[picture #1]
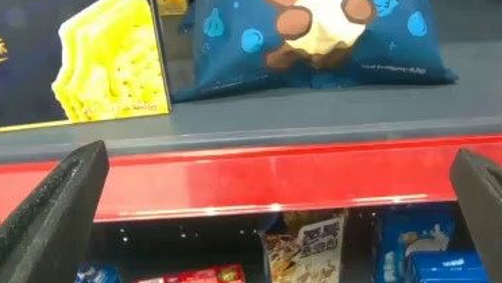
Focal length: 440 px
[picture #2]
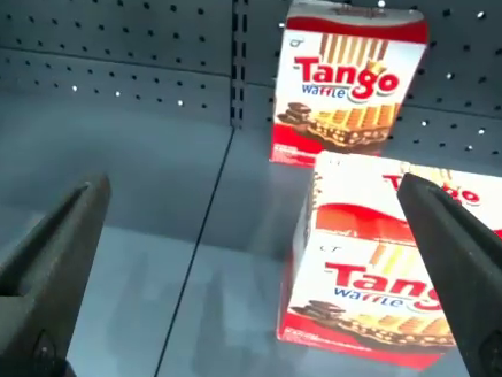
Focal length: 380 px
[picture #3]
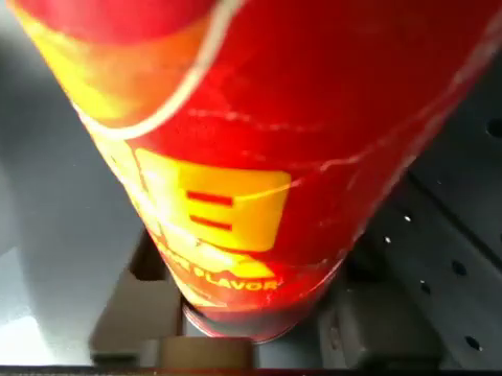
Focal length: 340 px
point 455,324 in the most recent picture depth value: 14.2 cm
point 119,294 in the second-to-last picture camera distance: 27.9 cm
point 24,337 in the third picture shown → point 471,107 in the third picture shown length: 20.1 cm
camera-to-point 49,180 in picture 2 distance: 35.2 cm
